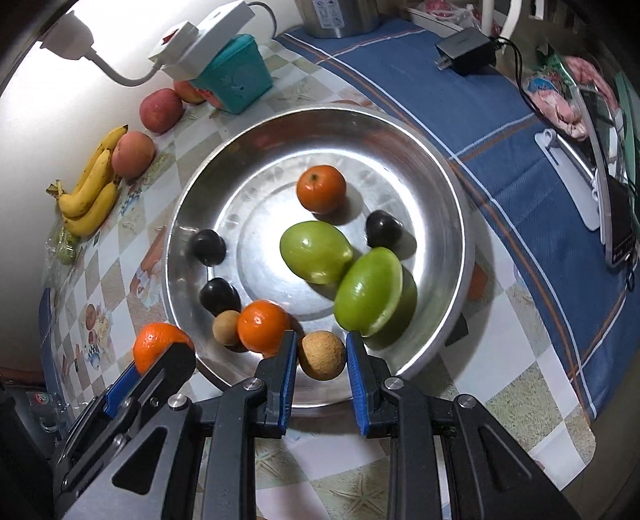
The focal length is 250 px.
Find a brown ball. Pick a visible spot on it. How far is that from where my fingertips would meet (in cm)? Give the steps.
Where the fingertips would meet: pixel (320, 342), depth ≈ 12.9 cm
Brown ball: pixel (322, 354), depth ≈ 10.9 cm
Ahead = object depth − fingertip depth = 10.9 − 12.9 = -2.0 cm
Right of the fingertips ≈ 0.1 cm
Down from the fingertips ≈ 0.0 cm
Distance = √(ahead² + right² + down²) = √((-2.0)² + 0.1² + 0.0²) = 2.0 cm
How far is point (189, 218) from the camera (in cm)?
19.4
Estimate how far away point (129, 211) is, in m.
0.260
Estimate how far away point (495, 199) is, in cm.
15.1
